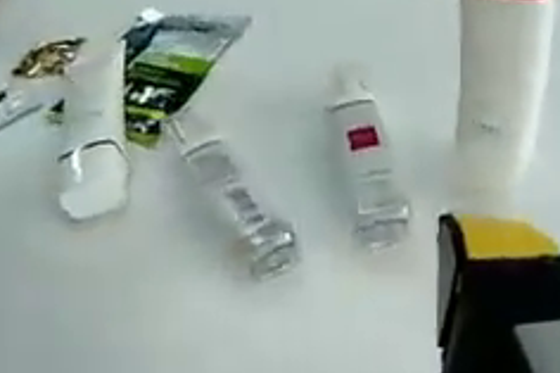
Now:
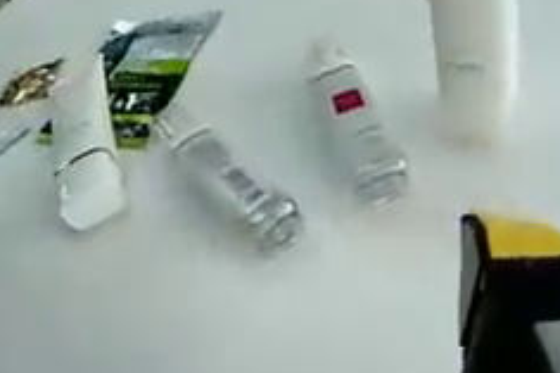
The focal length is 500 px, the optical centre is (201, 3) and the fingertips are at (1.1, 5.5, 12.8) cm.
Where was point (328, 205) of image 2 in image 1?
[329, 238]
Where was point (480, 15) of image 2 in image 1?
[509, 79]
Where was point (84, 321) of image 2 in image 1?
[67, 311]
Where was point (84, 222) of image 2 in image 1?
[82, 211]
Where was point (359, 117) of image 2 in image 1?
[371, 156]
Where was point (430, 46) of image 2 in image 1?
[454, 95]
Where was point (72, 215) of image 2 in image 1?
[71, 202]
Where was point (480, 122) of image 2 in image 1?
[491, 180]
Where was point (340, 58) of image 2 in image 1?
[361, 91]
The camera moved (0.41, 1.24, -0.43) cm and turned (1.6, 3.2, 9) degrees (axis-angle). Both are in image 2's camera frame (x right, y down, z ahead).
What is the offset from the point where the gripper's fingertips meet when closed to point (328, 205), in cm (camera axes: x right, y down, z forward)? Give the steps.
Match in image 1: (329, 238)
Lens distortion: too large to triangulate
Depth ≈ 22.7 cm
Right of the camera ≈ 6.3 cm
Down from the camera ≈ 10.0 cm
From the fingertips = (right, down, depth) − fingertips = (6.3, 10.0, 22.7) − (1.1, 5.5, 12.8) = (5.2, 4.5, 9.9) cm
Between the fingers? no
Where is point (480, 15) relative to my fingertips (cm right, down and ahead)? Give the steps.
Match in image 1: (509, 79)
Lens distortion: too large to triangulate
Depth ≈ 18.4 cm
Right of the camera ≈ 11.6 cm
Down from the camera ≈ 0.5 cm
From the fingertips = (right, down, depth) − fingertips = (11.6, 0.5, 18.4) − (1.1, 5.5, 12.8) = (10.5, -5.0, 5.6) cm
Between the fingers? no
